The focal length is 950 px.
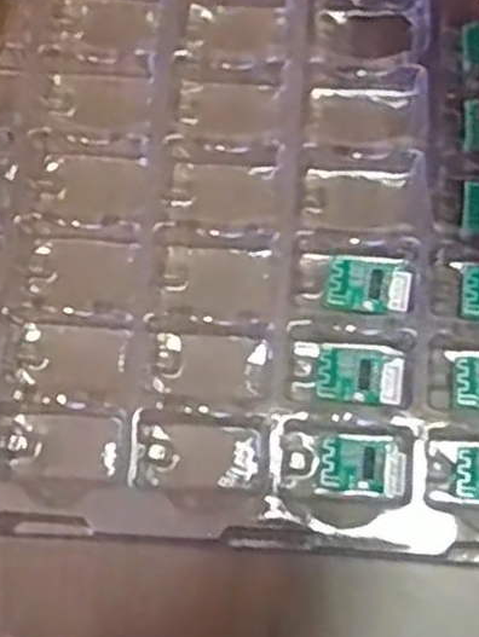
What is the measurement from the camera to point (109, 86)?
0.337m

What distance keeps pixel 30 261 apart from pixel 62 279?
13 millimetres

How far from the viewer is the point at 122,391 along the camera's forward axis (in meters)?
0.314

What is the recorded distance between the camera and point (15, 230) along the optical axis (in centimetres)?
31.6

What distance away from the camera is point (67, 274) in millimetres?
323

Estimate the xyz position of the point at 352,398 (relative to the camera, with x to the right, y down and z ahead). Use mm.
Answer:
(37, 26, 305)

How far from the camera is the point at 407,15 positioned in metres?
0.332

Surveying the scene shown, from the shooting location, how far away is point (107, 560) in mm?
306

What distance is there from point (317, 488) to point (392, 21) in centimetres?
16.6

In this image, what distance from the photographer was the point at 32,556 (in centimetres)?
30.5

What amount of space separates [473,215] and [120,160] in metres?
0.121

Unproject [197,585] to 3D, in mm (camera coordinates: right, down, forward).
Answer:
(-13, 86, 302)

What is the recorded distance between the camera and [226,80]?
32.9cm

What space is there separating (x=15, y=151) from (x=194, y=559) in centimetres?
14.9

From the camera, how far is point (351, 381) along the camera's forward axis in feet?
1.006

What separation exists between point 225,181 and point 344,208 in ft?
0.136

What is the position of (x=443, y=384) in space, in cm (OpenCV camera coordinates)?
(6.7, 2.2, 30.8)
